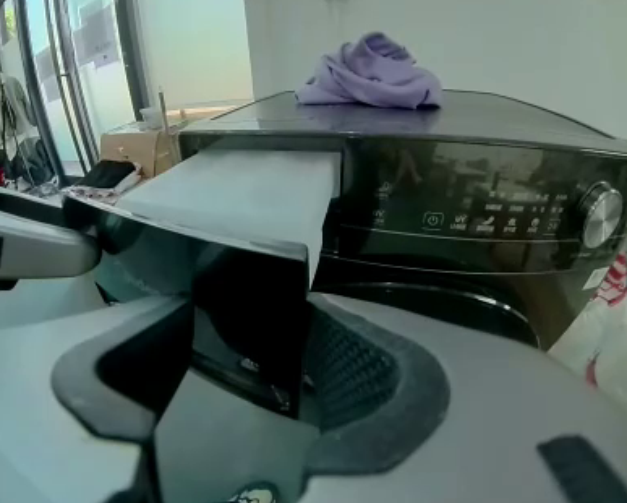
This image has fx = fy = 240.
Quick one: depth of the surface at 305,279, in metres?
0.084 m
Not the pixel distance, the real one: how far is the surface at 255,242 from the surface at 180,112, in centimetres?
153.6 cm
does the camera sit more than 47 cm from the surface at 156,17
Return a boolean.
true
